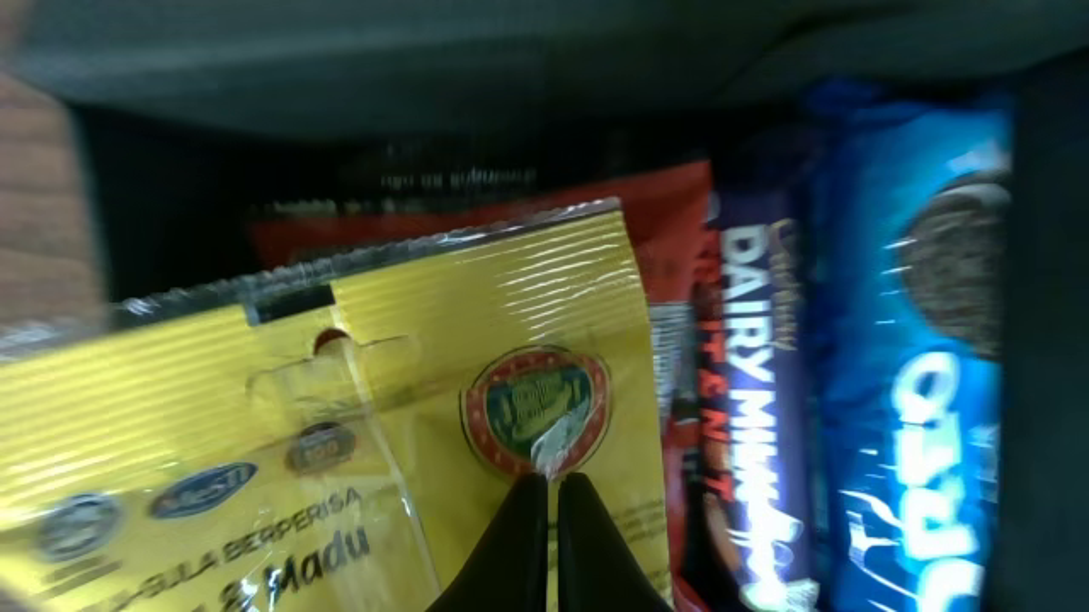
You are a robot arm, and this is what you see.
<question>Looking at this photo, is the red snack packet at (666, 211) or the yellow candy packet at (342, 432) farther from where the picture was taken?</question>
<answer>The red snack packet</answer>
